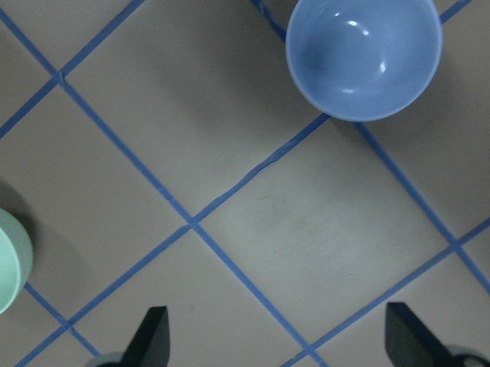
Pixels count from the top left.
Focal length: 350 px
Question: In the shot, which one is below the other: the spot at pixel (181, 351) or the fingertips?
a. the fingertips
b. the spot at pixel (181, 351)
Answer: b.

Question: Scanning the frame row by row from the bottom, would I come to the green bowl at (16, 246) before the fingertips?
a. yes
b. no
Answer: b.

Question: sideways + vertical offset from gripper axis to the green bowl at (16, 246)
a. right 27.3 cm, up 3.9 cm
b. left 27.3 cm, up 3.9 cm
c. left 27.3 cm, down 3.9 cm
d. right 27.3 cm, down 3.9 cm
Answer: c.

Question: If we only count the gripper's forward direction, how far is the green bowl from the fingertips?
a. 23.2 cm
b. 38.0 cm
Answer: a.

